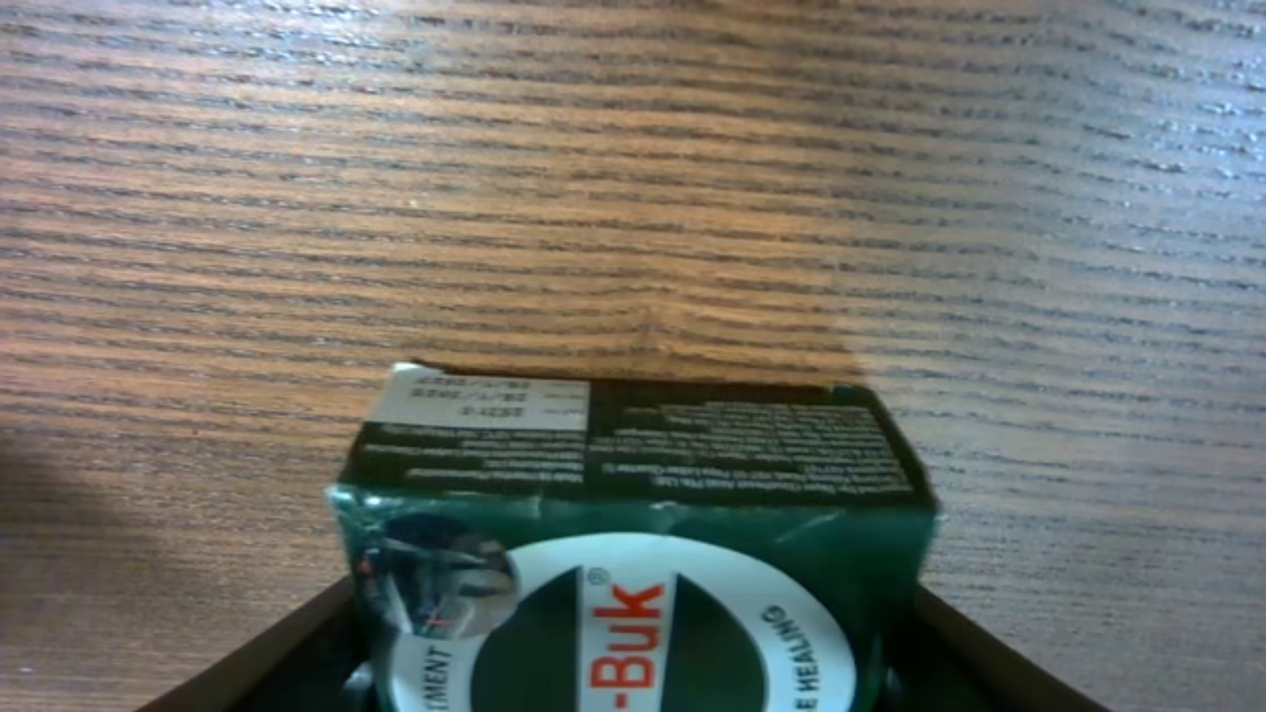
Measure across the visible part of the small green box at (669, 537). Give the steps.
Actual span ≈ 6.1 cm
Endpoints: (345, 537), (930, 537)
Span in the image = 930 - 345 = 585 px
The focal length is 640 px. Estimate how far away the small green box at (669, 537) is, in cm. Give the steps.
Distance from the camera = focal length · actual span / span in the image = 640 · 6.1 / 585 = 6.7 cm
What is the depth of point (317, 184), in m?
0.074
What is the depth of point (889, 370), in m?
0.085
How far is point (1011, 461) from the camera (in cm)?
9.2
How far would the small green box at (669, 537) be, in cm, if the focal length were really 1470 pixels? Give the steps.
Distance from the camera = focal length · actual span / span in the image = 1470 · 6.1 / 585 = 15.3 cm
